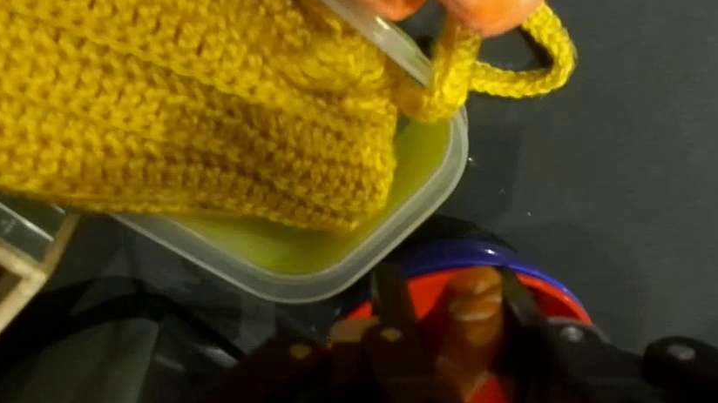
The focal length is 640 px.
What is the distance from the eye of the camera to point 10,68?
0.608 feet

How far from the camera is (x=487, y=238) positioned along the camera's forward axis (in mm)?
342

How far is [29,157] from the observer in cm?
19.6

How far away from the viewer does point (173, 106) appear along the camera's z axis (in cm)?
20.9

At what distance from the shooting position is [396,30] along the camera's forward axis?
0.671ft

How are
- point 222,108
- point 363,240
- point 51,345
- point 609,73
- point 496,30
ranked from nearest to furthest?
point 496,30 < point 222,108 < point 363,240 < point 609,73 < point 51,345

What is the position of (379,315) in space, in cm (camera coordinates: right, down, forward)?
(0.4, 2.5, 13.8)

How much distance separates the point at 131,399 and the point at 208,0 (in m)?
0.176

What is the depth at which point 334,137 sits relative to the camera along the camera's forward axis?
232 mm

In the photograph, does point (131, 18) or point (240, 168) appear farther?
point (240, 168)

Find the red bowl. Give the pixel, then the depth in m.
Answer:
[563,303], 0.299 m

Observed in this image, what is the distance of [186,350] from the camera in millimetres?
341

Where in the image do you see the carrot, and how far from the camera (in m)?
[473,307], 0.147 m

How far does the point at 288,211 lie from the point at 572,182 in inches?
6.05

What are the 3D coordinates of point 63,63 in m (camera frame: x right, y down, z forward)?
(-0.089, -0.042, 0.193)

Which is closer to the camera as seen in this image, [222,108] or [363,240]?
[222,108]

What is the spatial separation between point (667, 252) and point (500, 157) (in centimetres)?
11.7

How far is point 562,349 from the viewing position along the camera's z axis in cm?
12.5

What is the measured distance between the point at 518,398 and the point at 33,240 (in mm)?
187
